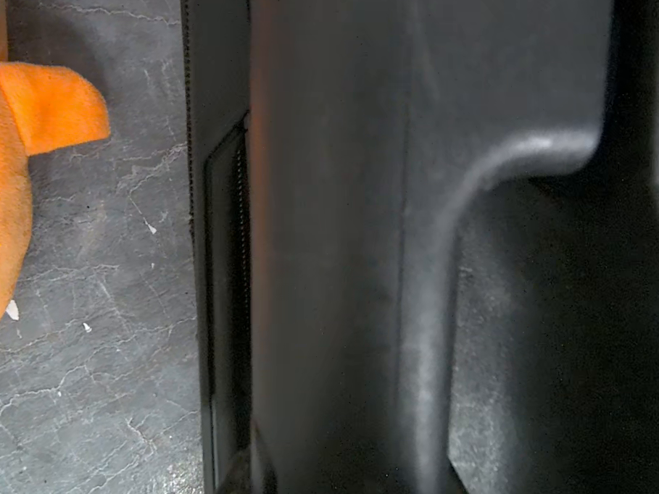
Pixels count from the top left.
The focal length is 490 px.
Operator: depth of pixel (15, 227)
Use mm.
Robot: roughly 194 mm
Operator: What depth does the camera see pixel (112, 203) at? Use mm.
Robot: roughly 232 mm
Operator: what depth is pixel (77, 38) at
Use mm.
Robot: roughly 218 mm
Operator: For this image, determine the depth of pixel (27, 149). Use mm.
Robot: roughly 191 mm
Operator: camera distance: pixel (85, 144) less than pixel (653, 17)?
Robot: nope
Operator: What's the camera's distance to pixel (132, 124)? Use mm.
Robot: roughly 228 mm
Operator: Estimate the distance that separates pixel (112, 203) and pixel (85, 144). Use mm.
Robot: roughly 28 mm
